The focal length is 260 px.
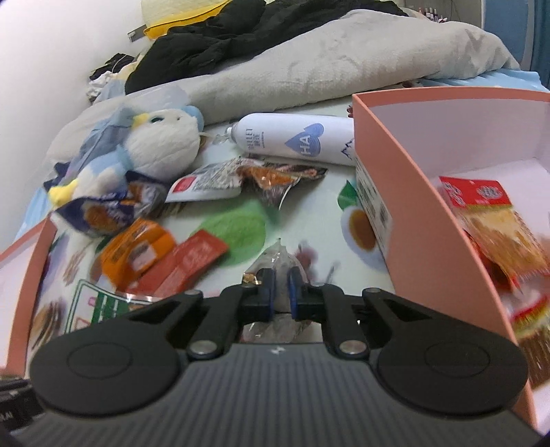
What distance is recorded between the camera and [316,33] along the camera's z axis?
0.496m

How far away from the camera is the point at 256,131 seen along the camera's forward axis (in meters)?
0.319

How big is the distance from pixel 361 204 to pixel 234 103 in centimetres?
29.1

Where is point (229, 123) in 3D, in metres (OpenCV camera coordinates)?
(-0.093, -0.164, 0.447)

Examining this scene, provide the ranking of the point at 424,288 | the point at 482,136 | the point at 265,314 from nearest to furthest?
the point at 265,314, the point at 424,288, the point at 482,136

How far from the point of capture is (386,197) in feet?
0.569

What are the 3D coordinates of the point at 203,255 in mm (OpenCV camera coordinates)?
(-76, 43, 243)

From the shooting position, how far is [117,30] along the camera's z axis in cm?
126.2

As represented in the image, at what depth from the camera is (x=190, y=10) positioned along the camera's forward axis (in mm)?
1197

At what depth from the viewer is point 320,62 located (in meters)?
0.408

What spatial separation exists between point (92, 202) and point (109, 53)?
203.7 cm

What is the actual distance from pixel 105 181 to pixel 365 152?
296 millimetres

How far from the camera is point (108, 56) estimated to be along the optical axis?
1398 millimetres

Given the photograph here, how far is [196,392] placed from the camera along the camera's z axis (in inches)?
1.61

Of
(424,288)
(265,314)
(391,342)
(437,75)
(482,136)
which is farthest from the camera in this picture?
(437,75)

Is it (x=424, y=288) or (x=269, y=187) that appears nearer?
(x=424, y=288)

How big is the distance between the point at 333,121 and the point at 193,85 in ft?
1.019

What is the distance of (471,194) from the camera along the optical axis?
0.226 metres

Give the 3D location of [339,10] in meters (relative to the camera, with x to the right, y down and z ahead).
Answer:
(0.172, -0.587, 0.554)

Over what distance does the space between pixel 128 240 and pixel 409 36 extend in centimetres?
63.8

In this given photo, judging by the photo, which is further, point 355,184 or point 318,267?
point 355,184

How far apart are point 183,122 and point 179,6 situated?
1575mm

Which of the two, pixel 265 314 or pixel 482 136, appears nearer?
pixel 265 314
